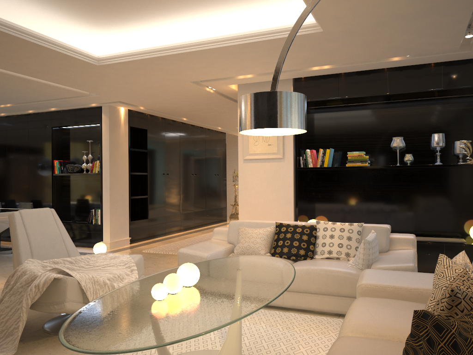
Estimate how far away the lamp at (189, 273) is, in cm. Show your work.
Opposite edges: (188, 262), (188, 286)
True span ≈ 14.9 cm
Span in pixels = 286 − 262 = 24 px
Focal length ≈ 410 px
Depth = focal length × true span ÷ span in pixels = 410 × 14.9 ÷ 24 = 254.5 cm
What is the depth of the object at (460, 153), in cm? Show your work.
Opposite edges: (458, 140), (461, 163)
True span ≈ 29.7 cm
Span in pixels = √((461 − 458)² + (163 − 140)²) = 23 px
Depth = focal length × true span ÷ span in pixels = 410 × 29.7 ÷ 23 = 529.4 cm
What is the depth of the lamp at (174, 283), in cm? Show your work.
Opposite edges: (168, 274), (178, 292)
True span ≈ 12.0 cm
Span in pixels = √((178 − 168)² + (292 − 274)²) = 21 px
Depth = focal length × true span ÷ span in pixels = 410 × 12.0 ÷ 21 = 234.3 cm
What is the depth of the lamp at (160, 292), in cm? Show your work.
Opposite edges: (159, 282), (159, 300)
True span ≈ 9.9 cm
Span in pixels = 300 − 282 = 18 px
Depth = focal length × true span ÷ span in pixels = 410 × 9.9 ÷ 18 = 225.5 cm
